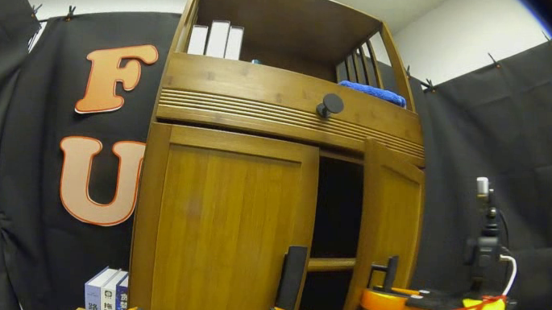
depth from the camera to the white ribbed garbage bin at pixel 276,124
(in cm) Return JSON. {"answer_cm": null}
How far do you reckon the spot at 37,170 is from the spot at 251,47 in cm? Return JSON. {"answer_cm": 88.9}
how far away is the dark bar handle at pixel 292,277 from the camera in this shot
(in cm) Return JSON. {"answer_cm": 34.0}
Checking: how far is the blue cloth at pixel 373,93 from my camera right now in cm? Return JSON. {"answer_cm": 54.6}
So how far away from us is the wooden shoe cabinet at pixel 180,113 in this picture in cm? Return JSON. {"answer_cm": 36.8}
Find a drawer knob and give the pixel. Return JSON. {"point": [329, 105]}
